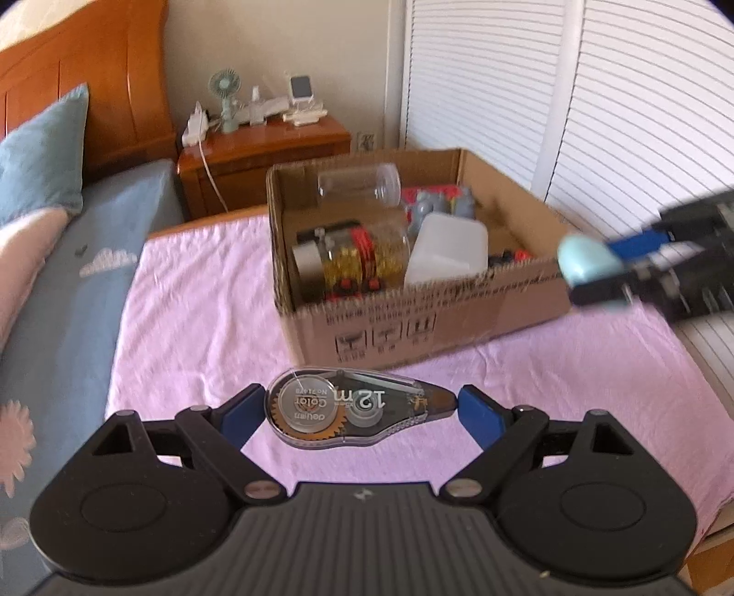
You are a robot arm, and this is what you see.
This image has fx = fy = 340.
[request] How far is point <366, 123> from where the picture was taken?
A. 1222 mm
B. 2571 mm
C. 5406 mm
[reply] A
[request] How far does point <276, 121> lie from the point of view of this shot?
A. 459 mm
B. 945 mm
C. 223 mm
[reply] B
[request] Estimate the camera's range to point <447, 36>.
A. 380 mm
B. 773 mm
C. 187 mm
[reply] B
